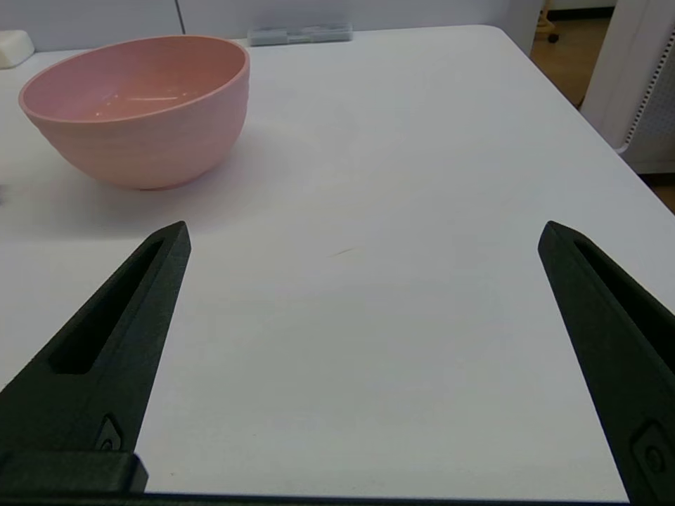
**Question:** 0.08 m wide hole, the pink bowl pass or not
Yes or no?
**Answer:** no

